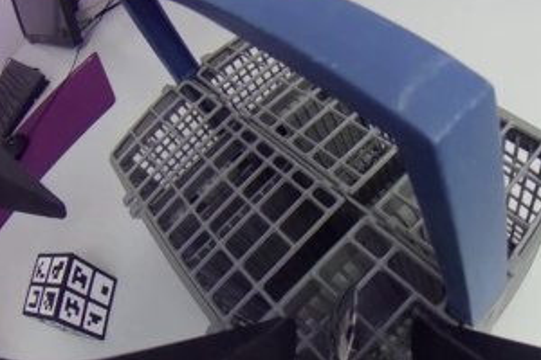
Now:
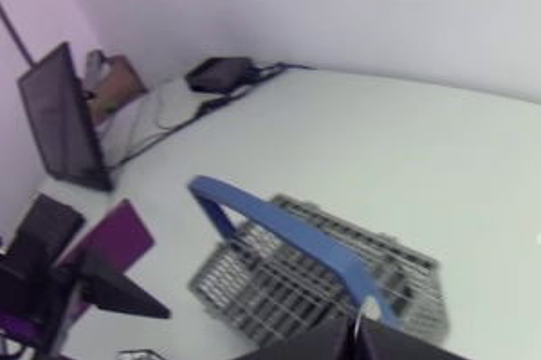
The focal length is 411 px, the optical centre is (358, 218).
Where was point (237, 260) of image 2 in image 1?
[192, 114]
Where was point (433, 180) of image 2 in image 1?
[503, 37]
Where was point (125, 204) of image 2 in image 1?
[93, 59]
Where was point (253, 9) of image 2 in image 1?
out of view
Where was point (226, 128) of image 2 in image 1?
out of view
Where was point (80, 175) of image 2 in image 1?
[53, 33]
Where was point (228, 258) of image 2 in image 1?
[181, 111]
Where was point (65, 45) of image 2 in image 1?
out of view
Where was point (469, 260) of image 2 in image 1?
out of view
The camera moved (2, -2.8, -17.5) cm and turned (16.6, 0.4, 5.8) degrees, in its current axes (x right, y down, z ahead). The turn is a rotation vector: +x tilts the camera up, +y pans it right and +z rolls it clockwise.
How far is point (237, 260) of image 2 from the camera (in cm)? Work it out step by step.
Match in image 1: (192, 114)
Lens distortion: too large to triangulate
Depth ≈ 40.3 cm
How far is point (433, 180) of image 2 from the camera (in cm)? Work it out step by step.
Match in image 1: (503, 37)
Lens distortion: too large to triangulate
Depth ≈ 57.0 cm
